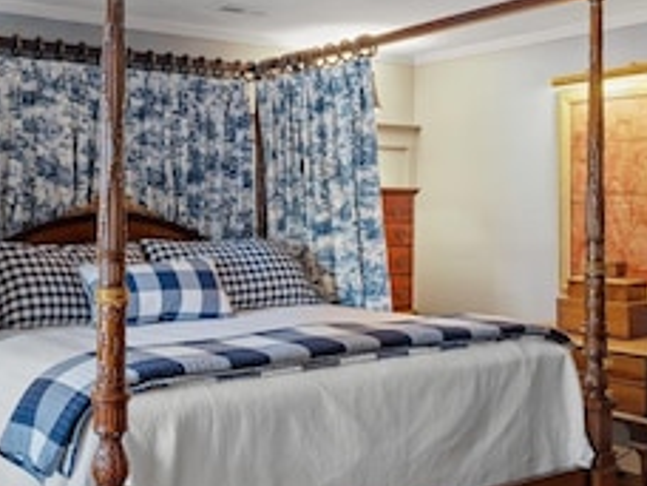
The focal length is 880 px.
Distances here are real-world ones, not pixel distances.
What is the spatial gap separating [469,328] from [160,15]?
2457mm

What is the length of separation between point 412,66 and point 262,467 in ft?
13.5

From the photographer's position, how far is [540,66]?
532cm

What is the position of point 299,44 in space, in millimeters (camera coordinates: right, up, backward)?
(-174, 1238, -5459)

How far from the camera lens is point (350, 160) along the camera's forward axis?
184 inches

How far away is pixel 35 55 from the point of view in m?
4.23

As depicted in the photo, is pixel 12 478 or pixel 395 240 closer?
pixel 12 478

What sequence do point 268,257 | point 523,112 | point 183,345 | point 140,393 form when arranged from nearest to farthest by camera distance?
point 140,393 → point 183,345 → point 268,257 → point 523,112

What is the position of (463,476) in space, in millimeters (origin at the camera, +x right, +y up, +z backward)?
(444, -767, -3019)

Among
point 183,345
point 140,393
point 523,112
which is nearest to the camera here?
point 140,393

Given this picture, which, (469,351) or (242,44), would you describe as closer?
(469,351)

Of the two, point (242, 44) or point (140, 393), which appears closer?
point (140, 393)

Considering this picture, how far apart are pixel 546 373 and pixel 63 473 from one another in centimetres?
184

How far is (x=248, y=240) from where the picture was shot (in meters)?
4.86

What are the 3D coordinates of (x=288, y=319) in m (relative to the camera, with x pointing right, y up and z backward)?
(-0.18, -0.34, -3.93)

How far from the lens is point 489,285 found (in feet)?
18.6

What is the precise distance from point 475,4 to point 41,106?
7.63 feet

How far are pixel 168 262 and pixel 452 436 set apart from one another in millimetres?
1680

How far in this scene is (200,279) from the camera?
4.08 m

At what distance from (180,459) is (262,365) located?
426mm

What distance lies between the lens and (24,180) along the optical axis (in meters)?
4.16

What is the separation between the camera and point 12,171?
13.5ft

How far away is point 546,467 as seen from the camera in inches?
130
